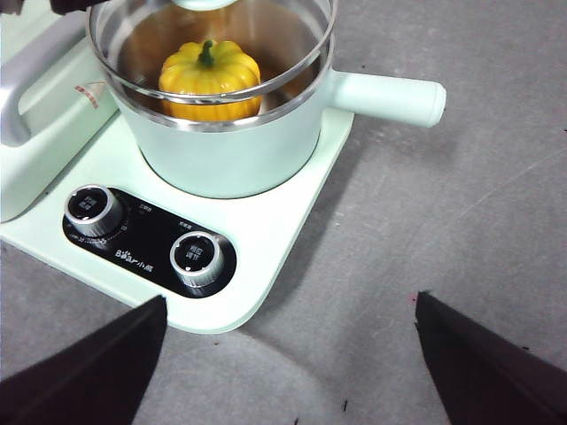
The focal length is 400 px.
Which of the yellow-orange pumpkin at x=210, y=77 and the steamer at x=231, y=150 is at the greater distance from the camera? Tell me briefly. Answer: The yellow-orange pumpkin is deeper.
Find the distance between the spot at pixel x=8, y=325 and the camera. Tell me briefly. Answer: Its depth is about 31.4cm.
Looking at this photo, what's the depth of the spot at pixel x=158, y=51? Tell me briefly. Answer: That's 31.5cm.
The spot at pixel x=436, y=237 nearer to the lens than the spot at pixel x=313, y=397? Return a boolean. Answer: false
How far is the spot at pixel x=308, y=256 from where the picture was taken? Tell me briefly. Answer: About 35.1cm from the camera.
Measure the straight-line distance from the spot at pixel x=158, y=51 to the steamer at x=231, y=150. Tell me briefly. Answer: Around 12.3cm.
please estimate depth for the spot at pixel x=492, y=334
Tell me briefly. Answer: The depth is 9.4cm.
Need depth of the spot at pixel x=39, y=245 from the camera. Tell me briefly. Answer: 28.7cm or so.
